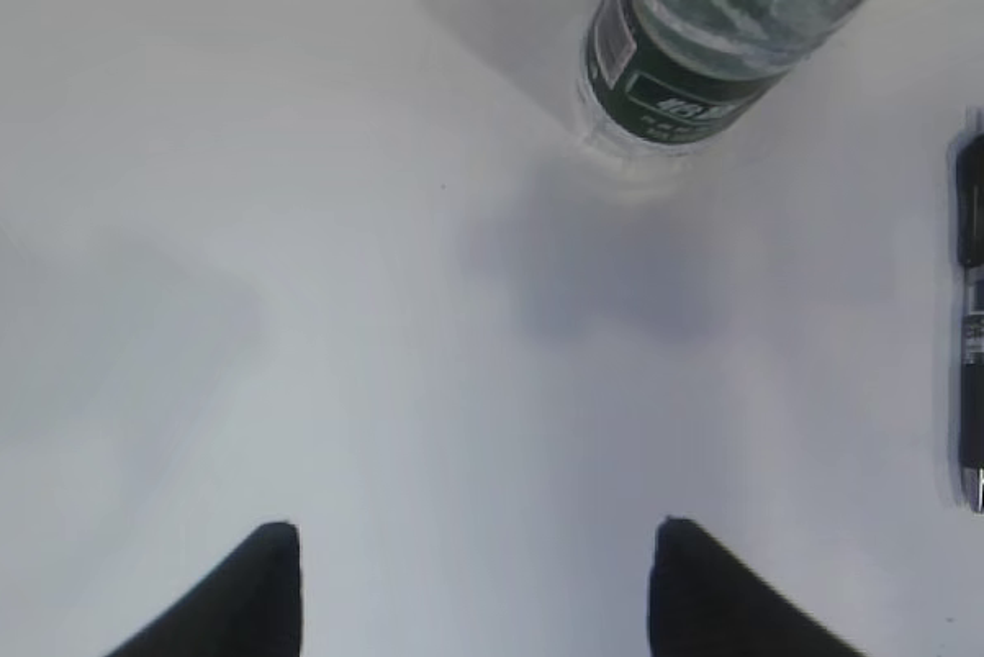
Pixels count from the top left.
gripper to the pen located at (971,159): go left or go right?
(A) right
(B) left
(A) right
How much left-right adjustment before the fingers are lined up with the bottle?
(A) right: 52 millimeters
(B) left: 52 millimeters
(A) right: 52 millimeters
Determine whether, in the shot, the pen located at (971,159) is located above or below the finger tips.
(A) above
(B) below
(A) above
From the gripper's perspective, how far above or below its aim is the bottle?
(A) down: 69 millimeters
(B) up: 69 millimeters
(B) up: 69 millimeters
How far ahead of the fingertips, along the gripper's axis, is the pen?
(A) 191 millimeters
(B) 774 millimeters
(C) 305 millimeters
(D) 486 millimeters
(A) 191 millimeters
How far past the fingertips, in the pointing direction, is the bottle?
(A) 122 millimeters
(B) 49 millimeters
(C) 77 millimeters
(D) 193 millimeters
(A) 122 millimeters
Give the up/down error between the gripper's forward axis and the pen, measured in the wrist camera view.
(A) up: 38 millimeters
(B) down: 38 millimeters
(A) up: 38 millimeters
